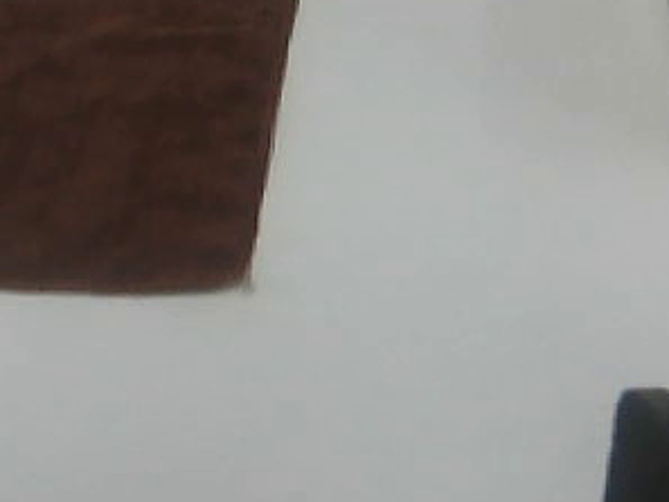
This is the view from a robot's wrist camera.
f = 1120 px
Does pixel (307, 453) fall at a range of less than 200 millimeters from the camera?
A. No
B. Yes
A
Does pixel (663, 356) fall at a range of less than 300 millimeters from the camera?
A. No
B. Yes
A
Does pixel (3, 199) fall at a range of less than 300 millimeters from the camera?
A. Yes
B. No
B
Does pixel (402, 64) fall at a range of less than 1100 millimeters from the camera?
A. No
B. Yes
B
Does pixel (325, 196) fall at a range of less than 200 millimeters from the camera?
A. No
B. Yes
A
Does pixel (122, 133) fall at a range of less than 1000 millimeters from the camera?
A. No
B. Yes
B
